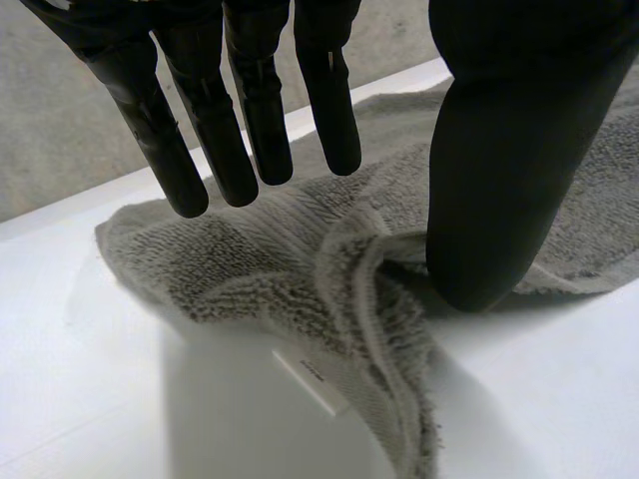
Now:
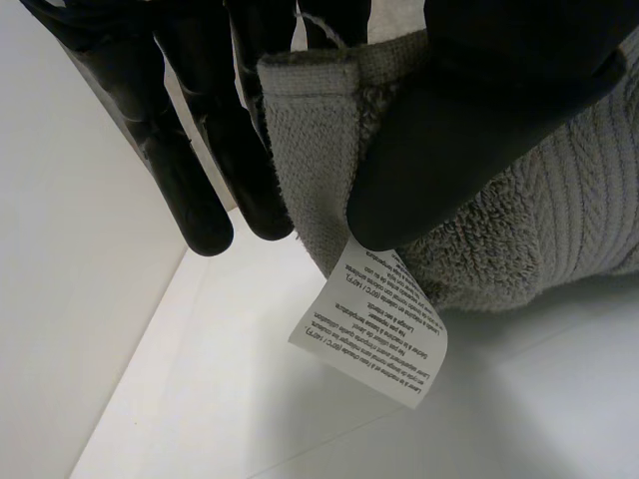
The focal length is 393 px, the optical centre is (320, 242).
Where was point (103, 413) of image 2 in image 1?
out of view
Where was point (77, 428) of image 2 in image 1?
out of view
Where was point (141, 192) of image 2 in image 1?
out of view
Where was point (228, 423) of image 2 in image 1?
out of view
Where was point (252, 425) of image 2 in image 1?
out of view
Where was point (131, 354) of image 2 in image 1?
out of view
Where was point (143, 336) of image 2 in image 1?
out of view
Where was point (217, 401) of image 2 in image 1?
out of view
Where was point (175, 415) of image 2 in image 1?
out of view
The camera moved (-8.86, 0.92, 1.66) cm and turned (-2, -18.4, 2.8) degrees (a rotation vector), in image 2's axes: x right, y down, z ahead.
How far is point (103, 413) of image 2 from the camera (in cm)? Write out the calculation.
Match in image 1: out of view, so can't triangulate
Estimated depth ≈ 31.3 cm
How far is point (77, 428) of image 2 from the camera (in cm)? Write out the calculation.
Match in image 1: out of view, so can't triangulate
Estimated depth ≈ 29.2 cm
